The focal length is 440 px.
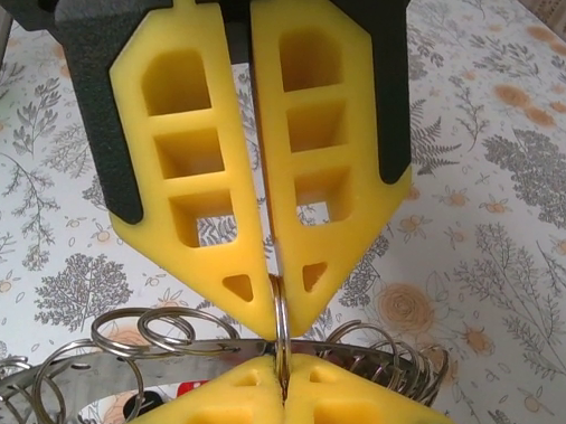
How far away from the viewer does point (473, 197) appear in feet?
1.30

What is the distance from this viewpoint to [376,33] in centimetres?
7.7

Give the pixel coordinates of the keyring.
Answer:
(201, 347)

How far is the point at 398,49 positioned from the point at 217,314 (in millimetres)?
249

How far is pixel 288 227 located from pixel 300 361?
27 millimetres

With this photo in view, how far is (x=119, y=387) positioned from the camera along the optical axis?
6.45 inches

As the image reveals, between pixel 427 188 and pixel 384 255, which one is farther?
pixel 427 188

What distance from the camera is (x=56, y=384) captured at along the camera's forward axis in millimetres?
148

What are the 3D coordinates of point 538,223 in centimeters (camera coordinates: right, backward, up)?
(22.5, -38.3, -1.0)

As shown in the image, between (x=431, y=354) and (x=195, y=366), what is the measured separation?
19.8cm

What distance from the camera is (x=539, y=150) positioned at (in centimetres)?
44.7

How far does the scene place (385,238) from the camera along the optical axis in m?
0.35

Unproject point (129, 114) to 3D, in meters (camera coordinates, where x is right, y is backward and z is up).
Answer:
(-0.027, -0.075, 0.017)

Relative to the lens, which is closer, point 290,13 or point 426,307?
point 290,13

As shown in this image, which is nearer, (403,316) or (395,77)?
(395,77)

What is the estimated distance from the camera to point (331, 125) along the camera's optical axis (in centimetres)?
8.4

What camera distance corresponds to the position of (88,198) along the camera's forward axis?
348 millimetres

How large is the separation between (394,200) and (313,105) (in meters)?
0.02
